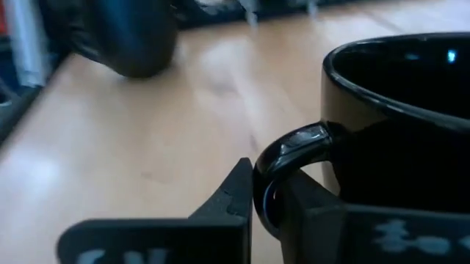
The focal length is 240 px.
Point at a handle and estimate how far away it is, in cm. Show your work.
Location: (301, 149)
Edges: (258, 212), (317, 122)
Span in pixels = √((317 − 258)² + (212 − 122)²) = 108 px
True span ≈ 4.3 cm
Distance = focal length × true span ÷ span in pixels = 240 × 4.3 ÷ 108 = 9.6 cm
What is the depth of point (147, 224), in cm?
3.5
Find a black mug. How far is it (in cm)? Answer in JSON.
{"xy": [389, 135], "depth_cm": 7.3}
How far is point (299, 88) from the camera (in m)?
0.257
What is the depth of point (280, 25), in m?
0.397
